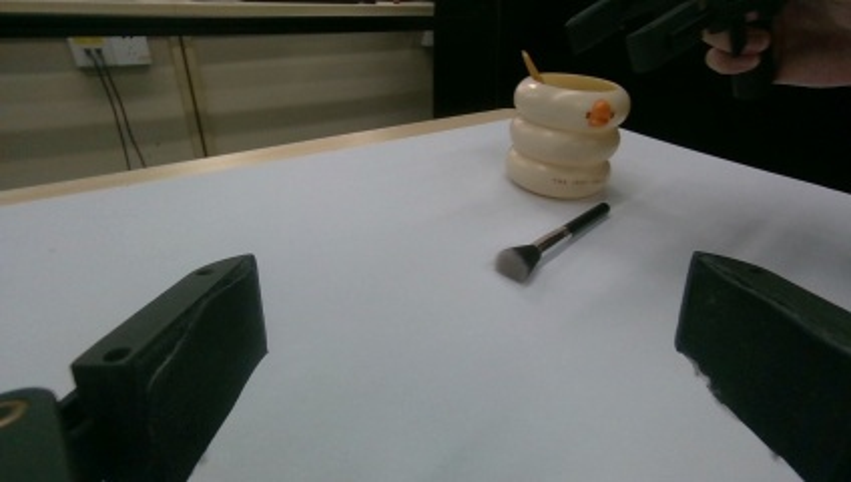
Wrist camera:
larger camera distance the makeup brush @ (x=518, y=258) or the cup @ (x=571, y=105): cup
